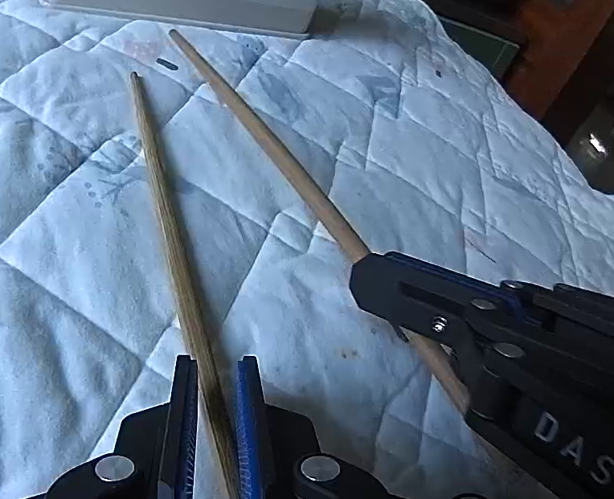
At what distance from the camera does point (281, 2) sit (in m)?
0.31

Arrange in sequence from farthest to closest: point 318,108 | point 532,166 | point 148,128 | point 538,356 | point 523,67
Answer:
point 523,67 > point 532,166 > point 318,108 > point 148,128 > point 538,356

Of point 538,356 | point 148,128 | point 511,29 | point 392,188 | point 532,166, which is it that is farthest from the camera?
point 511,29

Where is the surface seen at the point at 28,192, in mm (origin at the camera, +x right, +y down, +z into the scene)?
(-100, -21, 159)

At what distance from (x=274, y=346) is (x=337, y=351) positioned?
0.077 feet

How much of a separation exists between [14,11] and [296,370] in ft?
0.84

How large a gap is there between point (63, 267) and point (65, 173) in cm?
4.5

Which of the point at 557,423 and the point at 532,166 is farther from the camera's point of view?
the point at 532,166

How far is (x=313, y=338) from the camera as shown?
172 millimetres

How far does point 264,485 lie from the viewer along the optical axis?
0.257 ft

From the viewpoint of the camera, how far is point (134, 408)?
130 millimetres

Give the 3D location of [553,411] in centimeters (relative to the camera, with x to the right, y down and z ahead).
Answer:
(4.9, 3.0, 8.4)

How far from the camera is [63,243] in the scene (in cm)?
15.3

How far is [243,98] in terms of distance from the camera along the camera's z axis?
25.9 cm

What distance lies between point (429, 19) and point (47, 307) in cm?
52.8

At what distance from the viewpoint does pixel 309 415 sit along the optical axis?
152 millimetres

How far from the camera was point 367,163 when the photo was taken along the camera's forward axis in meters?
0.26

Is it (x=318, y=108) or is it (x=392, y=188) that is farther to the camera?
(x=318, y=108)

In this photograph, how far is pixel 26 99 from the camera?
189 millimetres

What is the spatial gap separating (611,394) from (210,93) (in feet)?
0.74

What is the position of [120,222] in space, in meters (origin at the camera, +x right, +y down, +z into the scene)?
(-0.067, -0.010, 0.169)

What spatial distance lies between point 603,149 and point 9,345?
4.22 meters

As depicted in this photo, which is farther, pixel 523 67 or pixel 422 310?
pixel 523 67
